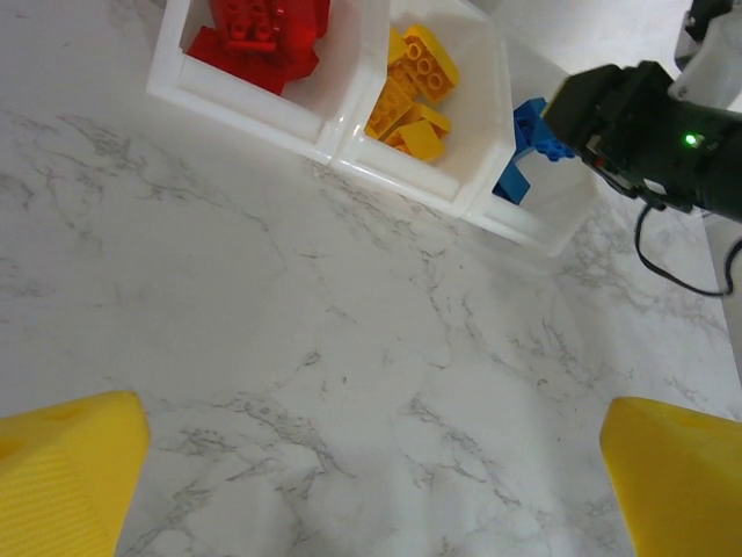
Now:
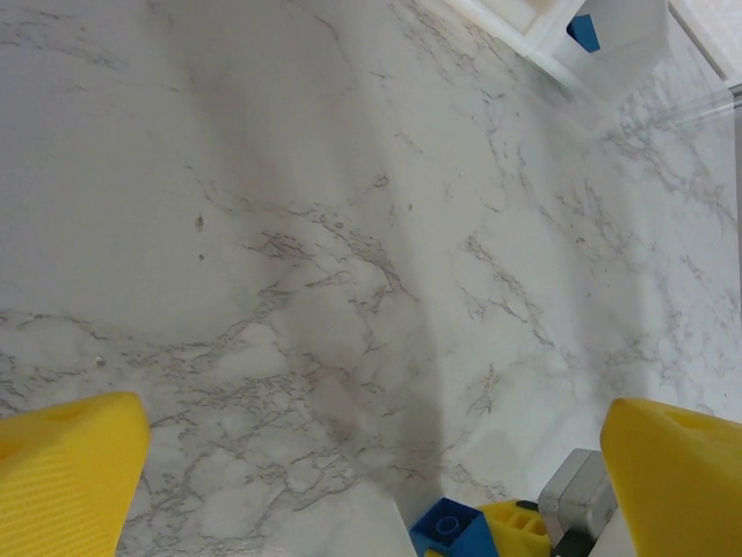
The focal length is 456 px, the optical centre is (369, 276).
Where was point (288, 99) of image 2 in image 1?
[214, 295]
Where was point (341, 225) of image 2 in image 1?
[268, 410]
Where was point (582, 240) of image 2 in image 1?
[544, 381]
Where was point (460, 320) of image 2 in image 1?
[405, 492]
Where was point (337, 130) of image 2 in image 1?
[265, 316]
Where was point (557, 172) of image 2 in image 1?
[509, 316]
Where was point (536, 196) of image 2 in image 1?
[487, 344]
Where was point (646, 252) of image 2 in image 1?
[622, 381]
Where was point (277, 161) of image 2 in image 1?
[200, 357]
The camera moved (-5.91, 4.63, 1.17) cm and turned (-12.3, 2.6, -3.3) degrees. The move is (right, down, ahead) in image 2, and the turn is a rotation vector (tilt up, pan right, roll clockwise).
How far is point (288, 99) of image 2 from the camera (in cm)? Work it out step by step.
Match in image 1: (214, 295)
Lens distortion: small
Corrected for the turn = (214, 295) rotated by (12.3, -2.6, 3.3) degrees = (190, 186)
Parallax in x = 190 - 288 = -98 px
Pixels from centre = 190 - 369 = -179 px
Depth = (focal length * move right - pixels from centre * move ahead) / parallax = (456 * (-5.91) - (-179) * 1.17) / (-98) = (-2694.96 - (-209.43)) / (-98) = -2485.53 / (-98) = 25.4 cm
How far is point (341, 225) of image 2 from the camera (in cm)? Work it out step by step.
Match in image 1: (268, 410)
Lens distortion: small
Corrected for the turn = (268, 410) rotated by (12.3, -2.6, 3.3) degrees = (246, 303)
Parallax in x = 246 - 341 = -95 px
Pixels from centre = 246 - 369 = -123 px
Depth = (focal length * move right - pixels from centre * move ahead) / parallax = (456 * (-5.91) - (-123) * 1.17) / (-95) = (-2694.96 - (-143.91)) / (-95) = -2551.05 / (-95) = 26.9 cm
